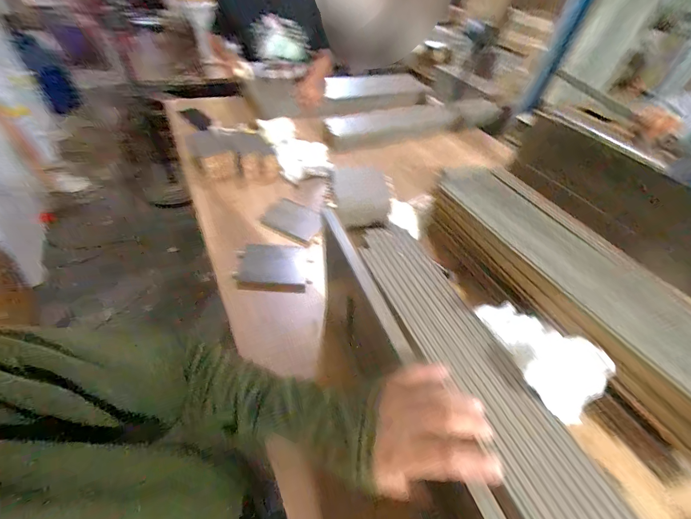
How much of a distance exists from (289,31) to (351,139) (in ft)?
1.48

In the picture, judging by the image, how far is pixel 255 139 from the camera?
954 mm

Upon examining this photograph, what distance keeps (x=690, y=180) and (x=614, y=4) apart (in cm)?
176.3

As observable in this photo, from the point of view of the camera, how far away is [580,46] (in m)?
1.98

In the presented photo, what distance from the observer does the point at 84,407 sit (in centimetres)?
19.8

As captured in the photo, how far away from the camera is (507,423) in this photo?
457 millimetres

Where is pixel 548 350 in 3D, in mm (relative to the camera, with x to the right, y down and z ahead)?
(362, 163, 524)

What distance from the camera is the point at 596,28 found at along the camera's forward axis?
1.91 metres

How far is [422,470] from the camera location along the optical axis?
0.23 m

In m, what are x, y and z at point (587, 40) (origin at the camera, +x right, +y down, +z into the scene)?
(1.607, -1.451, 1.951)

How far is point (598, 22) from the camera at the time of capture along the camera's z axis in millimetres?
1883

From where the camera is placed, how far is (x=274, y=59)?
3.916 feet

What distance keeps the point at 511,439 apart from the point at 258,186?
0.84 m

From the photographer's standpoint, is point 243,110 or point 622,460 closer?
point 622,460

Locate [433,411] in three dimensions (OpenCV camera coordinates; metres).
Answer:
(0.074, 0.128, 0.248)

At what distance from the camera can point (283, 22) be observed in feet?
3.55

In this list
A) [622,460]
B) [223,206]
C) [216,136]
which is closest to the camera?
[622,460]

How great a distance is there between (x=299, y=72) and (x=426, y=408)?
141.9cm

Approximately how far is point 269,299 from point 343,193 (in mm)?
342

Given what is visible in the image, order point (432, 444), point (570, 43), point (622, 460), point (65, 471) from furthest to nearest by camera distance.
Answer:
point (570, 43)
point (622, 460)
point (432, 444)
point (65, 471)

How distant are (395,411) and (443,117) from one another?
1255 millimetres

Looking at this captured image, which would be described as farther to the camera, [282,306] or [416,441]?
[282,306]

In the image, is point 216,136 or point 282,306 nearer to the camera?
point 282,306
